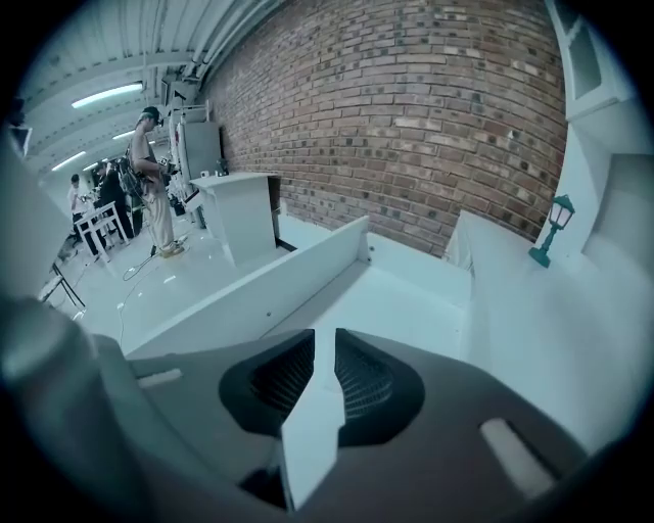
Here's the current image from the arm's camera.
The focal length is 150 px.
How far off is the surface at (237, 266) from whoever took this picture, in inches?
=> 52.2
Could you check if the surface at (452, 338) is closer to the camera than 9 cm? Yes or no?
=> no
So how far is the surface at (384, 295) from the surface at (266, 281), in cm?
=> 23.8
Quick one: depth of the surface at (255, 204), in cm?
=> 124.1
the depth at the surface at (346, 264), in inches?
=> 14.7
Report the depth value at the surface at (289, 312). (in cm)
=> 25.8
